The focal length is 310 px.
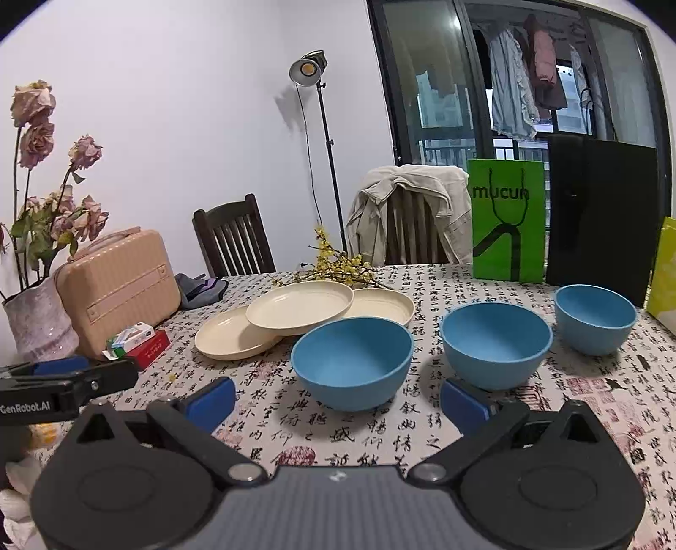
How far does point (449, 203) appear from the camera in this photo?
1.257m

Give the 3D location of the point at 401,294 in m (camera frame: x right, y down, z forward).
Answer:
(0.123, -0.023, 0.616)

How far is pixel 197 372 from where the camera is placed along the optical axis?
1.688 ft

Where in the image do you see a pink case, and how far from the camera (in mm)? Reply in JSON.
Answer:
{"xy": [118, 284], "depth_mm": 596}

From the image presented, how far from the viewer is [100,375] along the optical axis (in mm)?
152

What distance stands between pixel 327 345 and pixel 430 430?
0.190 m

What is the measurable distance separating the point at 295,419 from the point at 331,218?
5.918 ft

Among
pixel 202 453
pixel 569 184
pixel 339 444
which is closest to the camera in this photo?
pixel 202 453

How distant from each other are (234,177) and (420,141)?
137.0 centimetres

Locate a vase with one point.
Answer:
(40, 322)

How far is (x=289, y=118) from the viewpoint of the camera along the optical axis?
1.785m

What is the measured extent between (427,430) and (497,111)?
2894mm

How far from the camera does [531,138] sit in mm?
1999

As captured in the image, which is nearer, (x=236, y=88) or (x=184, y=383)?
(x=184, y=383)

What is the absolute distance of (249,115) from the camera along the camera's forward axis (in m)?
1.386

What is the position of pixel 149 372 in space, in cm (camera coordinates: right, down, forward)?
(-37.4, 13.1, 52.9)

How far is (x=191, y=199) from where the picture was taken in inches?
41.59

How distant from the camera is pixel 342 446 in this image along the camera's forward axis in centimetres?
33.6

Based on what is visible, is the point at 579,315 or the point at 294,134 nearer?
the point at 579,315
